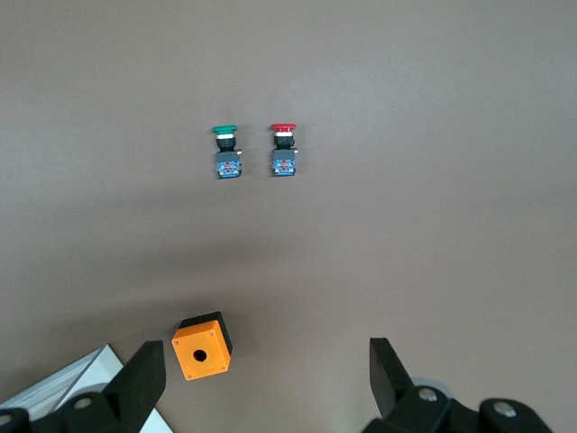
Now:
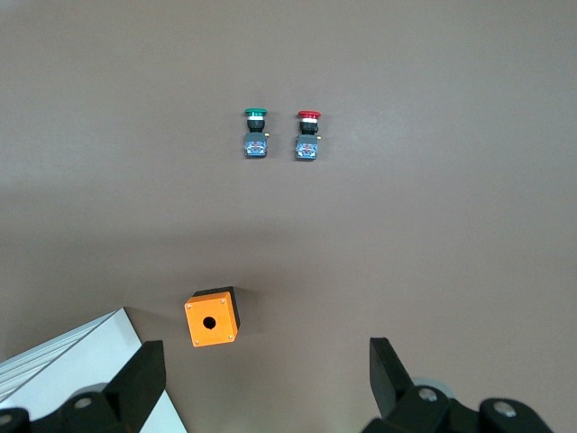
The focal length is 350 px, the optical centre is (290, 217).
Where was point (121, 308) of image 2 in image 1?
[106, 345]
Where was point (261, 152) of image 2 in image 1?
[235, 173]
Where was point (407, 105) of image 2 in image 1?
[389, 106]
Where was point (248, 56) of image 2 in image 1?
[209, 65]
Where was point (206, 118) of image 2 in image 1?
[170, 139]
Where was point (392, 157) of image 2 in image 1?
[376, 164]
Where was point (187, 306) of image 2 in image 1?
[174, 341]
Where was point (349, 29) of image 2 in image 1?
[319, 26]
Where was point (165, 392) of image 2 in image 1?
[163, 421]
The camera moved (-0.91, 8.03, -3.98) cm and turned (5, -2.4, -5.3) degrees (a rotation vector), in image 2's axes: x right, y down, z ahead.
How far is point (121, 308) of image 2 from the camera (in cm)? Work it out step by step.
In image 1: (106, 345)
Lens distortion: small
Without the rotation = (106, 345) rotated by (-5, 2.4, 5.3) degrees = (106, 360)
Parallax in y = 360 - 308 = 52 px
Pixels from centre = 360 - 217 = 143 px
Depth = (focal length · move down - pixels from centre · move ahead) / parallax = (350 · 8.03 - 143 · (-3.98)) / 52 = (2810.5 - (-569.14)) / 52 = 3379.64 / 52 = 65.0 cm
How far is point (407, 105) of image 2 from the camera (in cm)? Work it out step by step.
In image 1: (389, 106)
Lens distortion: small
Without the rotation = (389, 106) rotated by (-5, 2.4, 5.3) degrees = (411, 148)
Parallax in y = 148 - 105 = 43 px
Pixels from centre = 148 - 217 = -69 px
Depth = (focal length · move down - pixels from centre · move ahead) / parallax = (350 · 8.03 - (-69) · (-3.98)) / 43 = (2810.5 - 274.62) / 43 = 2535.88 / 43 = 59.0 cm
